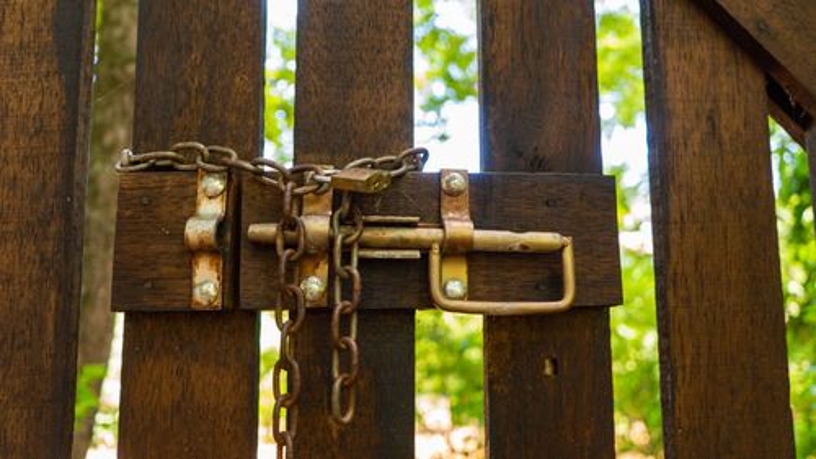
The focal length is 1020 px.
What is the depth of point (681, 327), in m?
0.830
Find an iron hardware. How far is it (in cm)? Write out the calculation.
Pixel: (447, 249)
Opposite edges: (252, 226), (572, 271)
Apparent size = √((572 - 252)² + (271 - 226)²) = 323 px
True size ≈ 25.2 cm
Depth = focal length × true size / apparent size = 1020 × 25.2 / 323 = 79.6 cm
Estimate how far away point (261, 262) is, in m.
0.790
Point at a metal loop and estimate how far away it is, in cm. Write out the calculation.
Pixel: (338, 401)
Opposite edges: (341, 376), (343, 423)
Apparent size = √((343 - 341)² + (423 - 376)²) = 47 px
True size ≈ 3.4 cm
Depth = focal length × true size / apparent size = 1020 × 3.4 / 47 = 73.8 cm
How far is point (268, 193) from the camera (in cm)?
79.8
